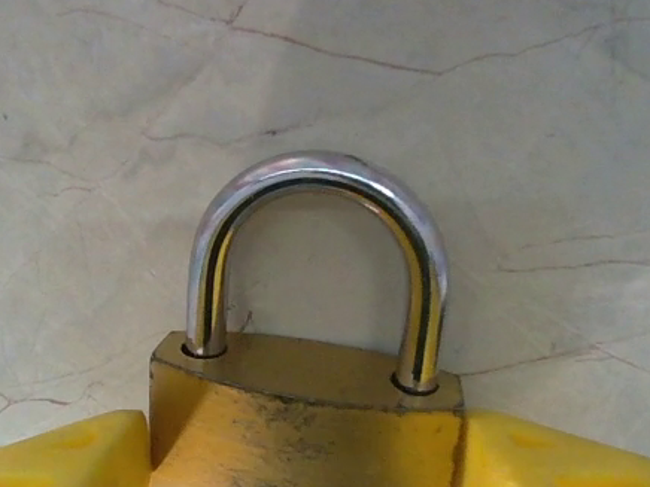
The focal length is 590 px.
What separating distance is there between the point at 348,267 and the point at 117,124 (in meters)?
0.042

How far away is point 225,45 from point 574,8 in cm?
4.8

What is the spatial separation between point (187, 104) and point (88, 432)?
1.94 inches

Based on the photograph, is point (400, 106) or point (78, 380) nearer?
point (400, 106)

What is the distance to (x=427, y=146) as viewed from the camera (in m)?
0.086

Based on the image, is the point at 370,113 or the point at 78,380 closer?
the point at 370,113

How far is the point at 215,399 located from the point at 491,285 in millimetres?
46

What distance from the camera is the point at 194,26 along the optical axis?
82 mm

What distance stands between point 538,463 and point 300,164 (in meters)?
0.049

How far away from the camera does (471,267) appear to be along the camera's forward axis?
0.302ft

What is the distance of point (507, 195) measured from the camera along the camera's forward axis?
88 mm

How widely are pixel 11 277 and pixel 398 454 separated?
2.81 inches

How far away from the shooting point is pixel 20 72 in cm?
8.7

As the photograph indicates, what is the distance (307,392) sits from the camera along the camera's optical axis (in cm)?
8.6

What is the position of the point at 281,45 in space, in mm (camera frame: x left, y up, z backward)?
(6, 28, -82)

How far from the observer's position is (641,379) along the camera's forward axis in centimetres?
9.7

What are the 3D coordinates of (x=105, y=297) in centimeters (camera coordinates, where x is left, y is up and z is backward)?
(3.8, -0.9, -10.0)

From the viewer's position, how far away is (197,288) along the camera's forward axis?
0.291ft

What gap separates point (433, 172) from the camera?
0.087 m

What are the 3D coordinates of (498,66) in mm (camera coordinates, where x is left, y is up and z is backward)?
(-24, 25, -81)
